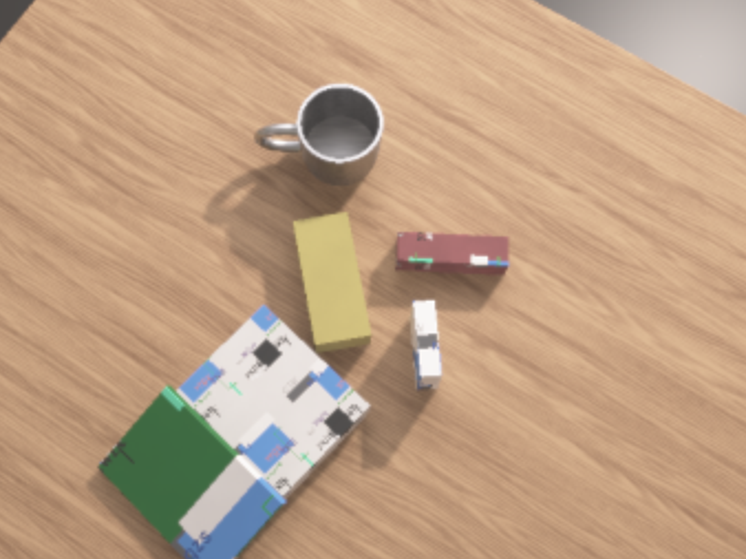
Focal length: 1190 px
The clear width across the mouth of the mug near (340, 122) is 6.5 cm.
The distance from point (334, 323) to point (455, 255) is 11.5 cm.
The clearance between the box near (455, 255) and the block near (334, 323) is 3.2 cm.
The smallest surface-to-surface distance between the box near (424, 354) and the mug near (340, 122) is 12.5 cm.
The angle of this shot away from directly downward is 17 deg.
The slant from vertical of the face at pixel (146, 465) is 69 deg.
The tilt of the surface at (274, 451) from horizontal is 0 deg.
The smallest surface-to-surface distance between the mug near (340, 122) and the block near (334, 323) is 3.2 cm.
